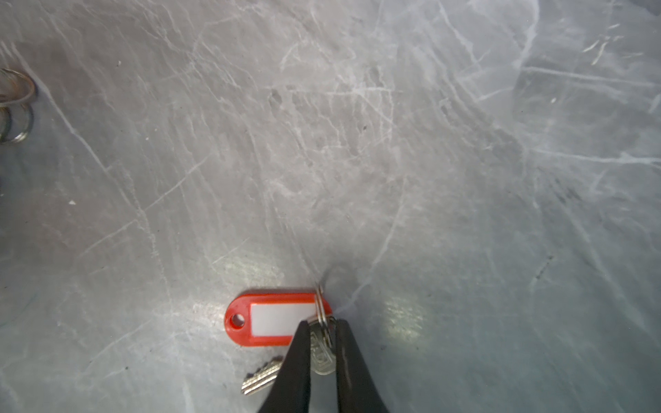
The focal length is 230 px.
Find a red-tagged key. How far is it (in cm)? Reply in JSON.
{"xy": [262, 317], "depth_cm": 10.6}
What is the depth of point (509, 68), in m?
0.116
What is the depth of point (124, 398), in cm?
10.7
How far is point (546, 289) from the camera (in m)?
0.107
